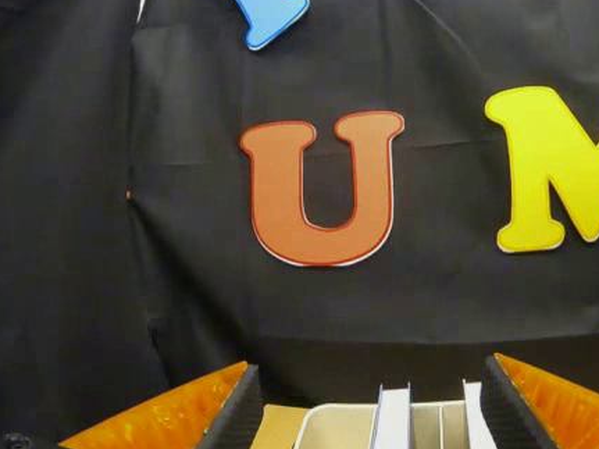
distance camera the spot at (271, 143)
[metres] 0.72 metres, roughly.
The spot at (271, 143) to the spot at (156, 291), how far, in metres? 0.39 metres
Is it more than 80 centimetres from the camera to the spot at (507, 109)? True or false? False
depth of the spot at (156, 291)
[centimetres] I'd estimate 81 centimetres.
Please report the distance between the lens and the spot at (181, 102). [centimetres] About 76 centimetres.
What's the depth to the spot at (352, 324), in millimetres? The spot at (352, 324) sits about 719 millimetres away.
